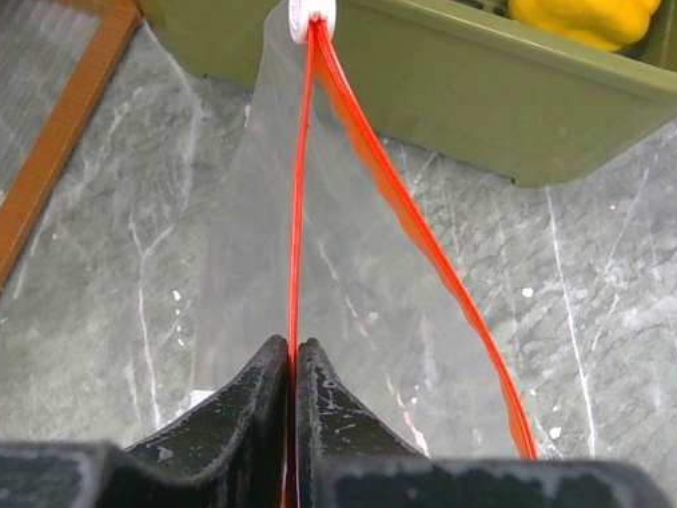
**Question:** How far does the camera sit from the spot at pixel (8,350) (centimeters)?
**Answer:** Roughly 34.7 centimeters.

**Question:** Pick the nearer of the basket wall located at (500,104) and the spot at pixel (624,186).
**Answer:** The basket wall located at (500,104).

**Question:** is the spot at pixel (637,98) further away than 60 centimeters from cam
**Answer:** No.

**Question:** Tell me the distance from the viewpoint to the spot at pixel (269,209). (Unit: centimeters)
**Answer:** Roughly 39.6 centimeters.

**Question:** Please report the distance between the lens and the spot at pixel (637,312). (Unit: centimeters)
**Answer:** Roughly 41.2 centimeters.

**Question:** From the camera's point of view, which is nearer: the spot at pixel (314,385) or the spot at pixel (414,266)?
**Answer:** The spot at pixel (314,385).

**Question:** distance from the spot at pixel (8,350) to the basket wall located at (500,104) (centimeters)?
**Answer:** Roughly 32.6 centimeters.

